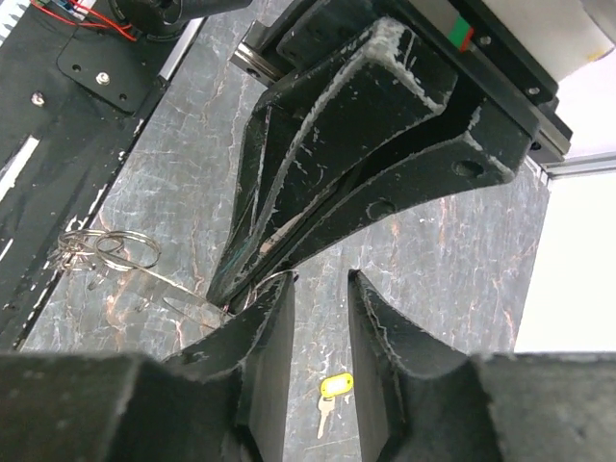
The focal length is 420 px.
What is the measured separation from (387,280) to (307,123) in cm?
47.6

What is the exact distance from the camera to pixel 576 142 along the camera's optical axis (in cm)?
77.3

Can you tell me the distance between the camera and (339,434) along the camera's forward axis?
1.676 ft

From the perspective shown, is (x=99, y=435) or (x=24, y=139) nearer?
(x=99, y=435)

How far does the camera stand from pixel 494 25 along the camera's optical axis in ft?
0.30

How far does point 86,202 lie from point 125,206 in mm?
32

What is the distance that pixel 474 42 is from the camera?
0.10m

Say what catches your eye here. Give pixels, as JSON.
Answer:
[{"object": "ring wire", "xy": [269, 276]}]

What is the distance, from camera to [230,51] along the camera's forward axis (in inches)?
17.39

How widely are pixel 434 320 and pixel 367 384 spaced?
56.0 centimetres

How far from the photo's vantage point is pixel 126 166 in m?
0.38

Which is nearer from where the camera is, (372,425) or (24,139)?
(372,425)

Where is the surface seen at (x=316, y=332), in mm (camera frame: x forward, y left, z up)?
(494, -11, -121)

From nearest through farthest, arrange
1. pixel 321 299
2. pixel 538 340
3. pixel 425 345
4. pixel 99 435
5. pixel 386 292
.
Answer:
pixel 99 435
pixel 425 345
pixel 321 299
pixel 386 292
pixel 538 340

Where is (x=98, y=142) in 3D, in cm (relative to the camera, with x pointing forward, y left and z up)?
(37.0, 18.2, 7.7)

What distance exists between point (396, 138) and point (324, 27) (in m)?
0.03

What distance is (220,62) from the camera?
1.427 ft

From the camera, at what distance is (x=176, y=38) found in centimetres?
40.3
